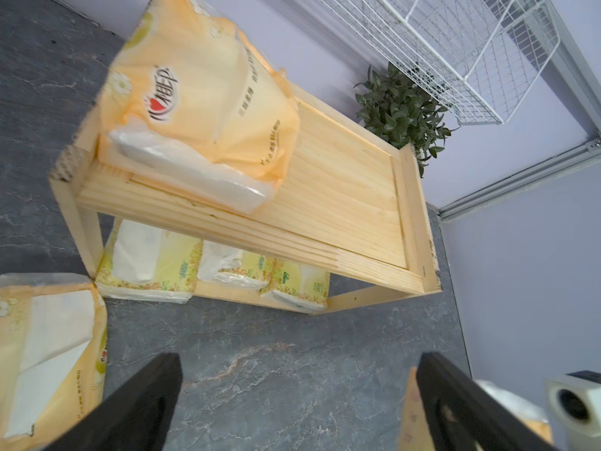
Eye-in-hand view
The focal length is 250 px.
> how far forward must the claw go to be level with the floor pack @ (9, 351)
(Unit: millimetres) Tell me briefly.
86mm along the approach axis.
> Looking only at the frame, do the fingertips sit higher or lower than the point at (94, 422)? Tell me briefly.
The fingertips are higher in the frame.
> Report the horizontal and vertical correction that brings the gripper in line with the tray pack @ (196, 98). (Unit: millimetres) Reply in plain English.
Needs 54mm left and 82mm up to point at the tray pack @ (196, 98).
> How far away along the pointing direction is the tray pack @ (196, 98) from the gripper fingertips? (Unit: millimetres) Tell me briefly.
91mm along the approach axis.
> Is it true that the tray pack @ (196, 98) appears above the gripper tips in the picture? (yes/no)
Yes.
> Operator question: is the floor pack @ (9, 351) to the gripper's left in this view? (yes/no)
Yes
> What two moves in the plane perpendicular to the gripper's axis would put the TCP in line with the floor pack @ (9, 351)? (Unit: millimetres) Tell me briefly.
You'd move 247mm left and 105mm down.
